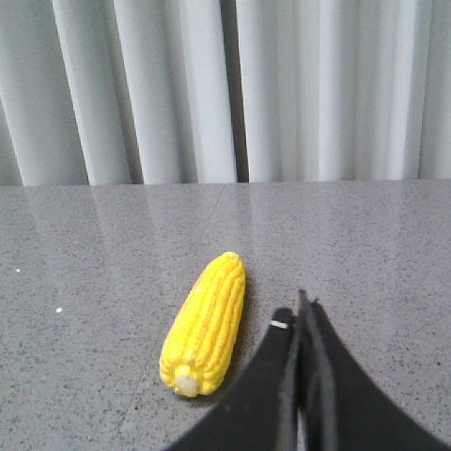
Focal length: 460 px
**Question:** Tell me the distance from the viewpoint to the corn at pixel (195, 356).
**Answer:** Somewhere near 12.8 in.

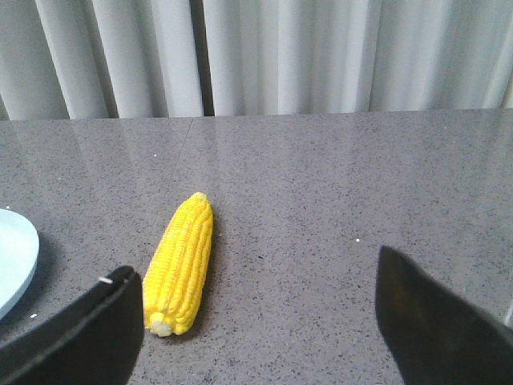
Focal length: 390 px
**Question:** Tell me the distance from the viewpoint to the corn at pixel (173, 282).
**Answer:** Somewhere near 12.6 in.

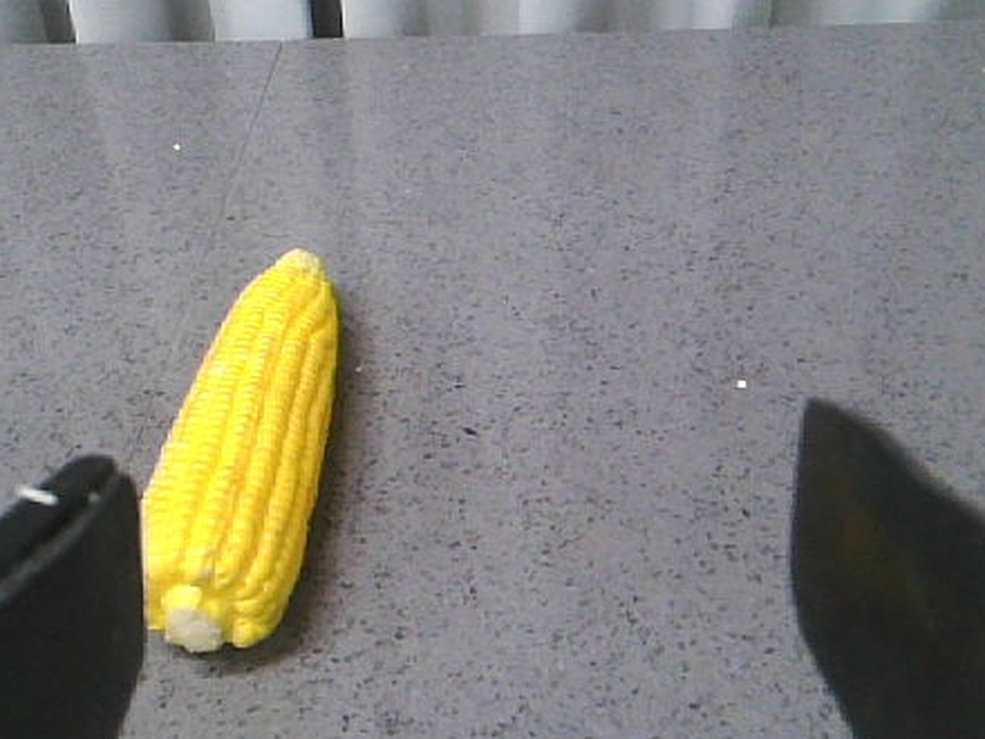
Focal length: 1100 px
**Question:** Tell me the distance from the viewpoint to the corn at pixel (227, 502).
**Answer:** Somewhere near 12.7 in.

